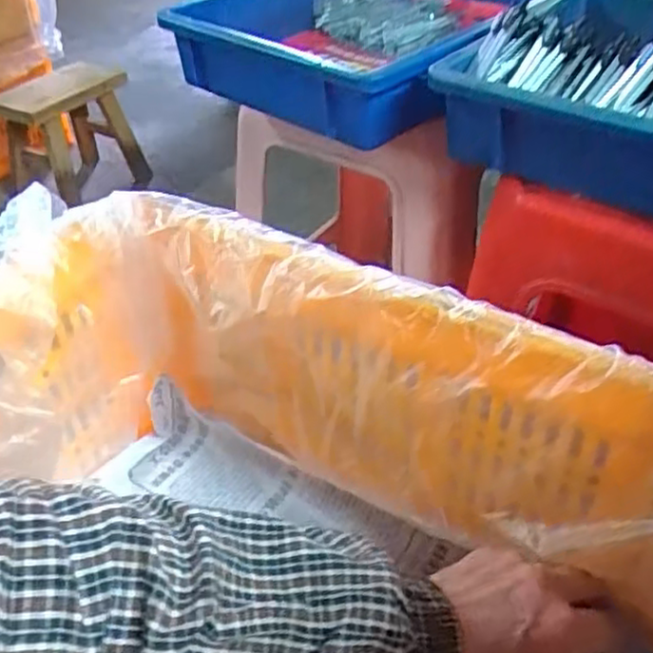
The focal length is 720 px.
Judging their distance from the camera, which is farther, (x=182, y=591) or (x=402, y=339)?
(x=402, y=339)

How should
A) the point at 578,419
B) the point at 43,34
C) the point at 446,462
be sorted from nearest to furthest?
the point at 578,419, the point at 446,462, the point at 43,34

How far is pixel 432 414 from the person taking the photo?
0.403m

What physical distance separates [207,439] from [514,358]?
27.2cm

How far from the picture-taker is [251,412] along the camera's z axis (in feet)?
1.674

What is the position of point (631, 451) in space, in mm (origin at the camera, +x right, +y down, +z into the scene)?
(147, 60, 353)

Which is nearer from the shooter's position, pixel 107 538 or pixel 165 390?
pixel 107 538

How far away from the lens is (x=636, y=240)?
0.520 metres

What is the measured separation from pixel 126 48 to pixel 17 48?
0.767 m

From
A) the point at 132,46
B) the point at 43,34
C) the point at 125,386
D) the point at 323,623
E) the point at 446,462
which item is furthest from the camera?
the point at 132,46

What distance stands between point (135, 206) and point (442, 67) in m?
0.263

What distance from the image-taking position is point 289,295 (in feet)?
1.327

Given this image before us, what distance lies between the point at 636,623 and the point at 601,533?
2.86 inches

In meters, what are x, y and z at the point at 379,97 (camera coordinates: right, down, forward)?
(0.042, -0.182, 0.570)

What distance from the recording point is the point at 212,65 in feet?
2.354

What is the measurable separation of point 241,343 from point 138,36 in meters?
1.906

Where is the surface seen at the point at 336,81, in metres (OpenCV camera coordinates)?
(0.008, -0.201, 0.585)

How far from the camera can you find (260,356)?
451 millimetres

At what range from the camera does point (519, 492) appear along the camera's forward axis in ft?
1.343

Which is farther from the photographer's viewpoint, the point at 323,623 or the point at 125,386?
the point at 125,386

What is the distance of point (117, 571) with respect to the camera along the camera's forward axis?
0.925 feet

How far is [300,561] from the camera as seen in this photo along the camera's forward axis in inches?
13.25

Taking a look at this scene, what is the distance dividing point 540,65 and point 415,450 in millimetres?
322
